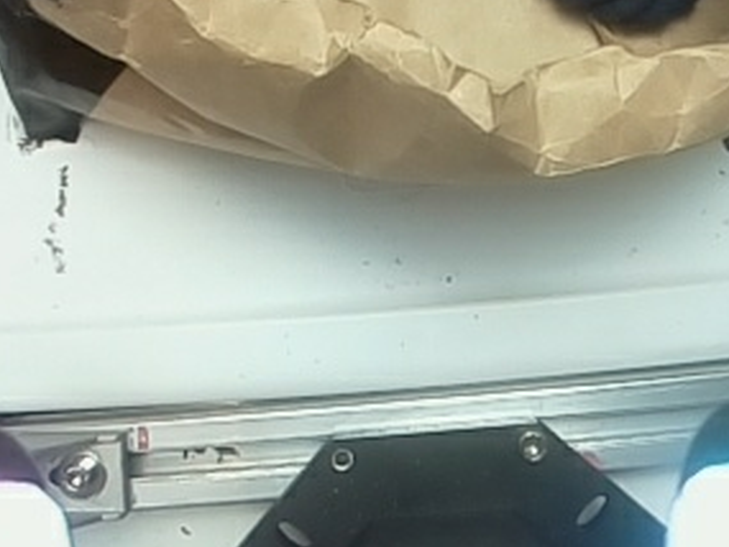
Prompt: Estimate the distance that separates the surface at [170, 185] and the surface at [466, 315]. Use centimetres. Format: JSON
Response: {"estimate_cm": 11.0}

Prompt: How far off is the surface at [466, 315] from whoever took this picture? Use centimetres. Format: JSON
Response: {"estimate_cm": 29.0}

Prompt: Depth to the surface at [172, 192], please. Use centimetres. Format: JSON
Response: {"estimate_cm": 28.6}

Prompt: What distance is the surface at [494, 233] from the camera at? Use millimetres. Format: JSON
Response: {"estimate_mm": 289}

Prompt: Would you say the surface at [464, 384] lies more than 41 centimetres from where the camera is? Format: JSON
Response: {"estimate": false}

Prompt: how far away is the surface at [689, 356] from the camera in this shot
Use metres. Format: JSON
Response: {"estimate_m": 0.294}

